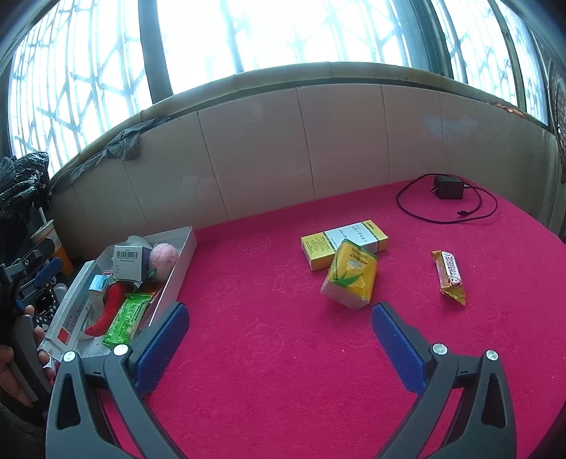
Measured in 3D, the distance from the yellow-green pack at (x=350, y=279) to the yellow box at (x=345, y=242) is six centimetres.
Straight-line distance, the white cardboard tray at (x=186, y=258) to the snack bar at (x=450, y=275): thirty-eight centimetres.
Taking depth into account, the pink pompom at (x=163, y=258) and the green snack pack at (x=127, y=318) are ten centimetres apart.
Relative to the camera, the yellow-green pack at (x=350, y=279) sits at a depth of twenty-two centimetres.
By my estimate, the yellow box at (x=345, y=242) is twenty-six centimetres from the camera.
